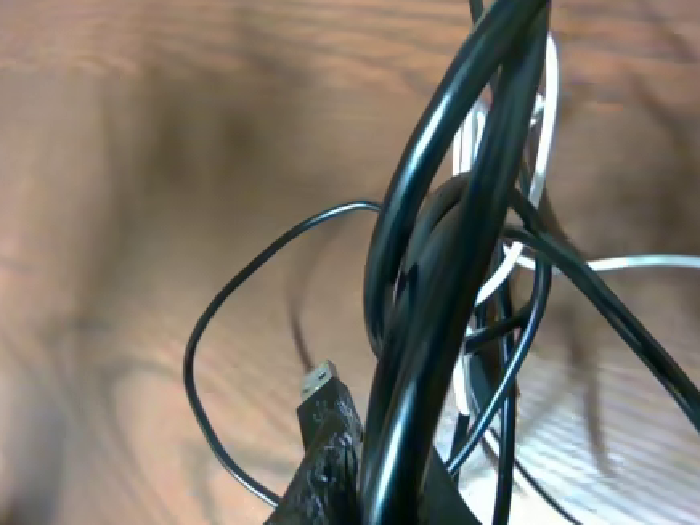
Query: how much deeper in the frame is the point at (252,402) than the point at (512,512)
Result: The depth gap between the point at (512,512) and the farther point at (252,402) is 87 millimeters.
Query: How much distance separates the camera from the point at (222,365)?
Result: By my estimate, the point at (222,365) is 293 millimeters from the camera.
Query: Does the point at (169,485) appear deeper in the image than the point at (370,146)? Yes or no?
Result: yes
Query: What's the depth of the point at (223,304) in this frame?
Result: The picture puts the point at (223,304) at a depth of 302 millimeters.
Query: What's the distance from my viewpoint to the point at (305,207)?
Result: Along the camera's viewing axis, the point at (305,207) is 278 millimeters out.
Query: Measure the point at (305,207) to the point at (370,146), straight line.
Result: A string stretched from the point at (305,207) to the point at (370,146) would measure 47 millimeters.
